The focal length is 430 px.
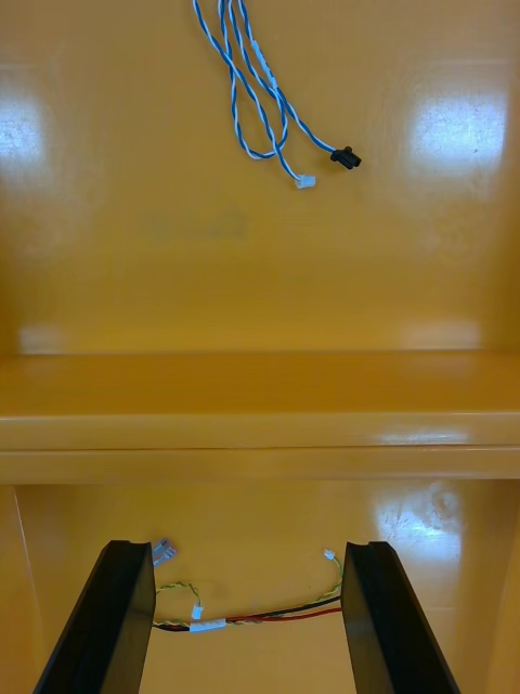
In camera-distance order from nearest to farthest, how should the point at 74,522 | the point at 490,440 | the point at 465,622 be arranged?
the point at 490,440
the point at 74,522
the point at 465,622

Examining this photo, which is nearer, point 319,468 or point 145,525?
point 319,468

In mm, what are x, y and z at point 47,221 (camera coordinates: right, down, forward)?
(-99, -61, 207)

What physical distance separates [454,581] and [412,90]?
11.23 inches

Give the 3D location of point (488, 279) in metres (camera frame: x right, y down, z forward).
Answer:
(0.121, -0.034, 0.216)

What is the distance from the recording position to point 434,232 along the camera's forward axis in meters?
0.209

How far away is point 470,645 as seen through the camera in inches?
11.34

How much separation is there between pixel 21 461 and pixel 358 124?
0.679 ft

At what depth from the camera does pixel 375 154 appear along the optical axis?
0.199 m

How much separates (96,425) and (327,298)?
125 mm

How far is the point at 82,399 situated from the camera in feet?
0.583

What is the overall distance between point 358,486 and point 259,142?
7.65 inches

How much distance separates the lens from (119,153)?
0.198 m

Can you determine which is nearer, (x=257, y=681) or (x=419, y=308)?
(x=419, y=308)

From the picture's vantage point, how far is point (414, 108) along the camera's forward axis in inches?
7.62

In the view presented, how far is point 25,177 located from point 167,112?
0.074 metres

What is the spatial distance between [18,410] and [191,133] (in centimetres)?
14.2

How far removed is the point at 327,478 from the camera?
174 millimetres

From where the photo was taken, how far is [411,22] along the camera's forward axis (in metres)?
0.184

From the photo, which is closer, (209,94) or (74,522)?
(209,94)

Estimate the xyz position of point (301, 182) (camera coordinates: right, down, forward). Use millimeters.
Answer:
(24, -78, 202)

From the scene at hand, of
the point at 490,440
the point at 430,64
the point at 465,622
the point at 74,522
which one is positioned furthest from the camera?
the point at 465,622

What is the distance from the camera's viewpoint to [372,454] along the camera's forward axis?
0.171 meters
